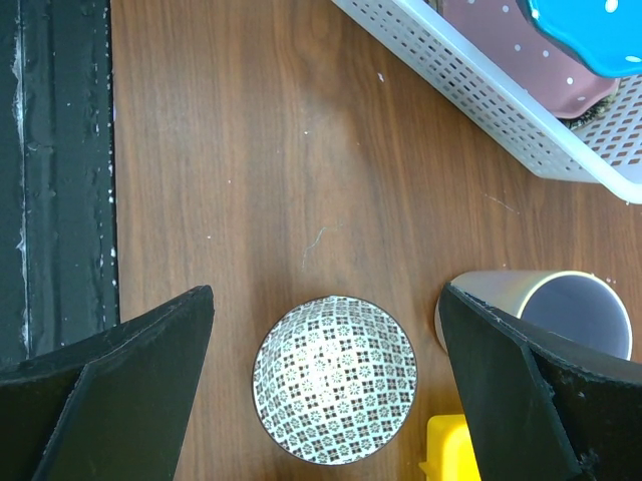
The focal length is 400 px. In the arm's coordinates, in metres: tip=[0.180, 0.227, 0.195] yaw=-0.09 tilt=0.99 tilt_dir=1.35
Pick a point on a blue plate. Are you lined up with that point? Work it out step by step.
Blue plate: at (598, 32)
Going straight down, the gripper lands at: (284, 289)
Gap right in the image ≈ 0.156 m
Gap up in the image ≈ 0.141 m
Image right, in the arm's axes = (cos(yaw), sin(yaw)) = (cos(-0.09), sin(-0.09)) = (0.996, -0.090)
Image up, in the arm's axes = (-sin(yaw), cos(yaw)) = (0.090, 0.996)
Move = gap right · image right + gap up · image up = 0.156 · (0.996, -0.090) + 0.141 · (0.090, 0.996) = (0.168, 0.126) m
New position = tip + move = (0.180, 0.227) + (0.168, 0.126) = (0.348, 0.353) m
Distance to move = √(0.168² + 0.126²) = 0.210 m
Lined up (within 0.02 m)? 0.210 ≥ 0.02, so no
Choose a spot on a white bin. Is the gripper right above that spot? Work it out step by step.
White bin: at (426, 30)
Going straight down, the gripper lands at: (284, 289)
Gap right in the image ≈ 0.091 m
Gap up in the image ≈ 0.183 m
Image right, in the arm's axes = (cos(yaw), sin(yaw)) = (cos(-0.09), sin(-0.09)) = (0.996, -0.090)
Image up, in the arm's axes = (-sin(yaw), cos(yaw)) = (0.090, 0.996)
Move = gap right · image right + gap up · image up = 0.091 · (0.996, -0.090) + 0.183 · (0.090, 0.996) = (0.107, 0.174) m
New position = tip + move = (0.180, 0.227) + (0.107, 0.174) = (0.287, 0.401) m
Distance to move = √(0.107² + 0.174²) = 0.204 m
Lined up (within 0.02 m)? 0.204 ≥ 0.02, so no
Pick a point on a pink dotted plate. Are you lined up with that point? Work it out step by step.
Pink dotted plate: at (558, 82)
Going straight down, the gripper lands at: (284, 289)
Gap right in the image ≈ 0.244 m
Gap up in the image ≈ 0.187 m
Image right, in the arm's axes = (cos(yaw), sin(yaw)) = (cos(-0.09), sin(-0.09)) = (0.996, -0.090)
Image up, in the arm's axes = (-sin(yaw), cos(yaw)) = (0.090, 0.996)
Move = gap right · image right + gap up · image up = 0.244 · (0.996, -0.090) + 0.187 · (0.090, 0.996) = (0.260, 0.164) m
New position = tip + move = (0.180, 0.227) + (0.260, 0.164) = (0.440, 0.391) m
Distance to move = √(0.260² + 0.164²) = 0.307 m
Lined up (within 0.02 m)? 0.307 ≥ 0.02, so no
